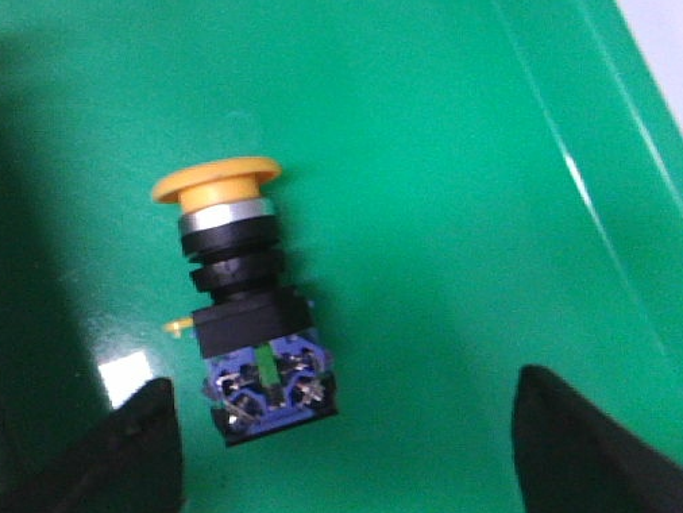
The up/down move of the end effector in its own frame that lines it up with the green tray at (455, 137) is 21 mm up.
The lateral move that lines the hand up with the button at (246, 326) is 31 mm to the left.
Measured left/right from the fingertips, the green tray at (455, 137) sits 38 mm to the right.
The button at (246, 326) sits 193 mm from the camera.
